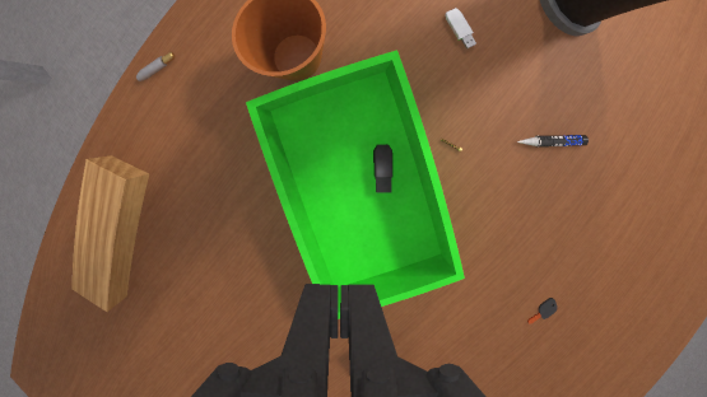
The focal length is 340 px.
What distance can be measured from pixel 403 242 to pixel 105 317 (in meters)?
0.428

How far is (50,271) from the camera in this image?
36.8cm

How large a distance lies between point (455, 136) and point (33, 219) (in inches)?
69.23

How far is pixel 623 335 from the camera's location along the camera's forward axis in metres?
0.402

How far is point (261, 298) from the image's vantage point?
1.224 ft

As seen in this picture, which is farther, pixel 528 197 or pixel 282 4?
pixel 528 197

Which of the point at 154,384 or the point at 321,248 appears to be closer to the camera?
the point at 321,248

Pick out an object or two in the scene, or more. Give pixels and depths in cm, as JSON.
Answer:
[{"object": "block", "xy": [107, 229], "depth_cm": 30.4}, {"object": "key", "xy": [544, 311], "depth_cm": 38.1}, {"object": "USB stick", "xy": [460, 27], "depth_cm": 31.2}, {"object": "plug", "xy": [382, 168], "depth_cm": 32.8}, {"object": "marker", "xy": [557, 140], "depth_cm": 33.1}, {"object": "bin", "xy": [342, 180], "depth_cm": 34.5}]

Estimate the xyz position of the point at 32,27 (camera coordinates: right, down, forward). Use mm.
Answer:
(-1460, -771, 919)

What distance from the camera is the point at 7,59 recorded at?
0.937 meters

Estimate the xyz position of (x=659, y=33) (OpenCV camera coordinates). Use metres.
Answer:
(0.448, -0.233, 0.314)

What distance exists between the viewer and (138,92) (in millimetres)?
325

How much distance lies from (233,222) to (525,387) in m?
0.465

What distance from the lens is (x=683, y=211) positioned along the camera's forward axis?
365 millimetres

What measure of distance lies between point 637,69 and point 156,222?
25.45 inches

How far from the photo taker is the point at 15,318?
1202 mm

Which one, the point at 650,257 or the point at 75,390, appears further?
the point at 75,390

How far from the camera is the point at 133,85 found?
323 millimetres
